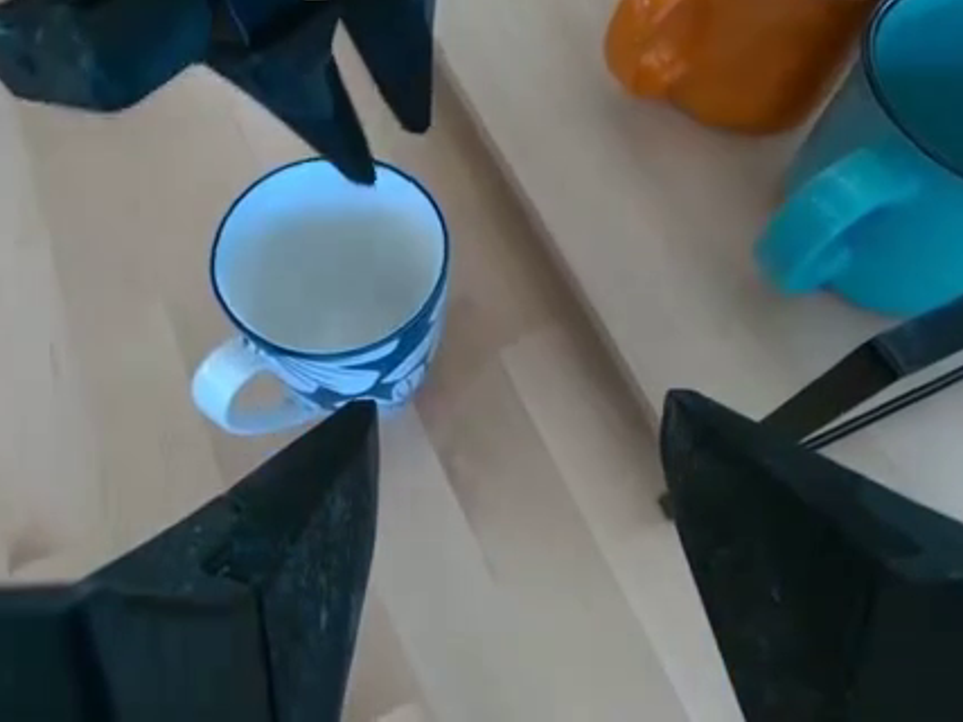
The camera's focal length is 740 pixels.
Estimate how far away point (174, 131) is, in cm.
42.0
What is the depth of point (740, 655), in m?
0.084
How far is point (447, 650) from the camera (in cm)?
30.0
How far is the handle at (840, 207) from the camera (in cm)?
26.3
